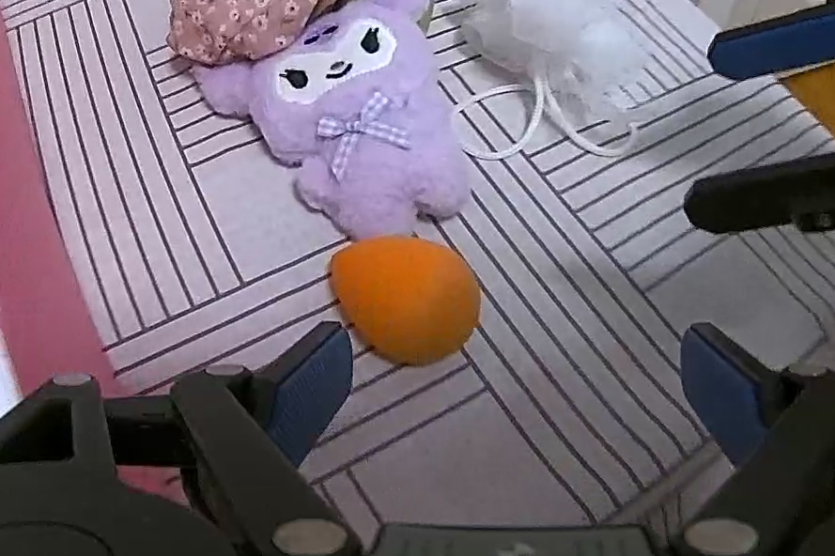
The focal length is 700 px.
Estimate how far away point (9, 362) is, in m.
0.102
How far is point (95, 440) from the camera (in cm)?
6.9
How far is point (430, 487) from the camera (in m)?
0.200
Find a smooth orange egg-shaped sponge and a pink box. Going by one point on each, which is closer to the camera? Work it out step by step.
Smooth orange egg-shaped sponge: at (407, 293), depth ~ 20.6 cm
Pink box: at (41, 314), depth ~ 14.2 cm
Compare the depths: 14.2 < 20.6
Answer: pink box
